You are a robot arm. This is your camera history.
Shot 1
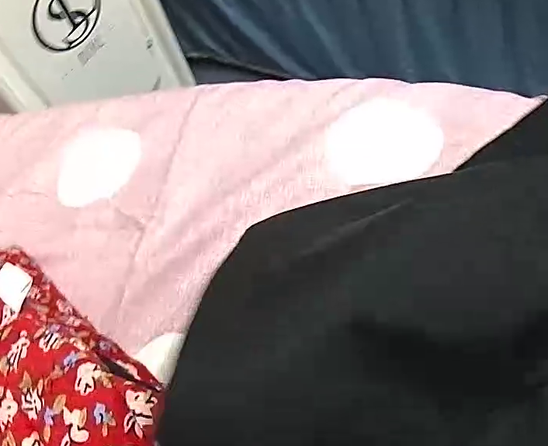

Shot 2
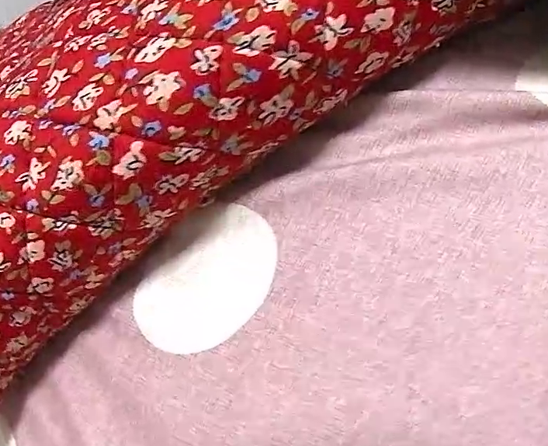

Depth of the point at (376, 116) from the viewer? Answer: about 230 millimetres
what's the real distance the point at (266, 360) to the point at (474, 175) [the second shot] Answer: about 120 millimetres
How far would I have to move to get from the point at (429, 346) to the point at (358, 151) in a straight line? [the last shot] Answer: about 99 millimetres
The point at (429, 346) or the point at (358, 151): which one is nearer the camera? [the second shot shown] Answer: the point at (429, 346)
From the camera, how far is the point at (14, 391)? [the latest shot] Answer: about 274 millimetres
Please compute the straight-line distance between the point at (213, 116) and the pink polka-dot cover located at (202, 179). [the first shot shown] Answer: about 58 millimetres
